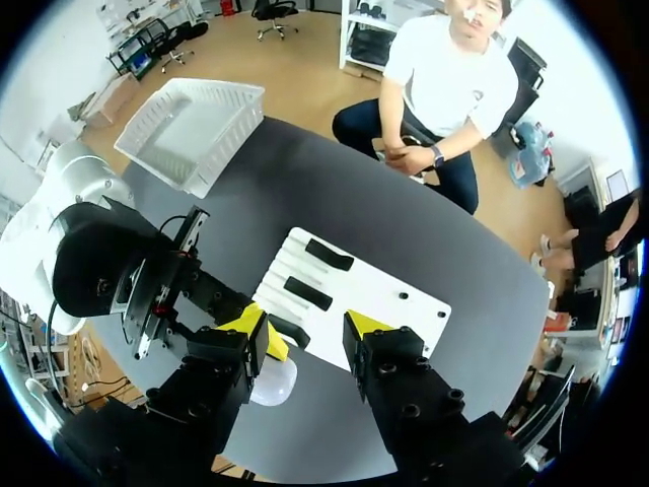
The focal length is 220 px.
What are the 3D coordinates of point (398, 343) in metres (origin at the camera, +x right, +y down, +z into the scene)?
(0.033, 0.042, 0.072)

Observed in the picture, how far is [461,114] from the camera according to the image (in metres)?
0.541

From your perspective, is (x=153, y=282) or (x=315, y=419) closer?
(x=153, y=282)

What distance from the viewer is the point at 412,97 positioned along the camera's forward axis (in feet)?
2.052

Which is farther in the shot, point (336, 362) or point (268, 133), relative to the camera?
point (268, 133)

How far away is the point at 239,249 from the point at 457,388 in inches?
18.74

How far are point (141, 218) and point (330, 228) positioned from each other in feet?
0.870

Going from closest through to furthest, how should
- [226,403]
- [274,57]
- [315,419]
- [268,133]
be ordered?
[226,403] → [315,419] → [268,133] → [274,57]

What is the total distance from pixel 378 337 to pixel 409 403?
0.112 feet

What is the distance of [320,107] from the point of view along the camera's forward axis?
4.455 feet

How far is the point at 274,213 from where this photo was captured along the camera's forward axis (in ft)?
1.135

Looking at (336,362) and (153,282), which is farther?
(336,362)

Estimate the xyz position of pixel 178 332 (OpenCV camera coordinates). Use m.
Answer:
(-0.090, 0.065, 0.114)

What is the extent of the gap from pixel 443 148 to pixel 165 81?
2940 millimetres

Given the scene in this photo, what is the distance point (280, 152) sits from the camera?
37.6 cm

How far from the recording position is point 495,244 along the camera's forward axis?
1.048 feet

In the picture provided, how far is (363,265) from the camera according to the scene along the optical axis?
313mm

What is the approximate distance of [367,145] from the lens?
2.522ft

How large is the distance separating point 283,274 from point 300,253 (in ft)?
0.134

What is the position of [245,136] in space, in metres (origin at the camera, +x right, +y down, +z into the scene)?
(-0.132, -0.198, 0.379)

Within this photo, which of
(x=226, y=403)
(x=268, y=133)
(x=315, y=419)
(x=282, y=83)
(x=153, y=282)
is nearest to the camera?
(x=226, y=403)

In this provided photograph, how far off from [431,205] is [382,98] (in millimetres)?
482

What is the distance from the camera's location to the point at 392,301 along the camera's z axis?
299 millimetres
